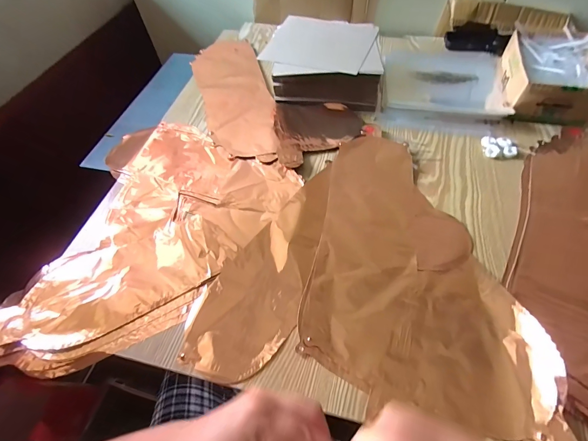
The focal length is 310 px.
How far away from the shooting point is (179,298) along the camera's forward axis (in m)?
0.394

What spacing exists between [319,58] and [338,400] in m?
0.564

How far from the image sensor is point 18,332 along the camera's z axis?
377 mm

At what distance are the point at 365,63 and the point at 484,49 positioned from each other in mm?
343

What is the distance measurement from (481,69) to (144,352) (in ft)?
2.550

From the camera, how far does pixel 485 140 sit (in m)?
0.529

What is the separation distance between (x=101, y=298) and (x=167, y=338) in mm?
105

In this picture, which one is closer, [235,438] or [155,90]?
[235,438]

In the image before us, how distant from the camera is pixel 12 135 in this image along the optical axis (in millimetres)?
790

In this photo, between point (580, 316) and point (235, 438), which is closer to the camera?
point (235, 438)

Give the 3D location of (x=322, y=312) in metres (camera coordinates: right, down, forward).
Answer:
(0.035, 0.111, 0.372)

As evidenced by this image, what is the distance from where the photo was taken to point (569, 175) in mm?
477

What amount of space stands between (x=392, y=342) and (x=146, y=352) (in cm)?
28.4

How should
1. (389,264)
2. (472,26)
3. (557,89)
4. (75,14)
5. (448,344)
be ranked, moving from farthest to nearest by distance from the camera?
(75,14), (472,26), (557,89), (389,264), (448,344)

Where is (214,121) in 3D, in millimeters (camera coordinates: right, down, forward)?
(-155, -192, 601)

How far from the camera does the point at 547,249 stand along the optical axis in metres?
0.408

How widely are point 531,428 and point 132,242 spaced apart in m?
0.507

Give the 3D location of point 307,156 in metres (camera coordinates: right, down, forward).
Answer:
(0.024, -0.110, 0.531)

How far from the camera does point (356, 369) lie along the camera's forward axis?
0.337 m

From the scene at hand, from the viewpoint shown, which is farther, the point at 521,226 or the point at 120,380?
the point at 120,380

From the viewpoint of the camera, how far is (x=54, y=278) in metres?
0.416

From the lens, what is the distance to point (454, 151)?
1.723ft

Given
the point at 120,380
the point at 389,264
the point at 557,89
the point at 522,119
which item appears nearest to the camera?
the point at 389,264
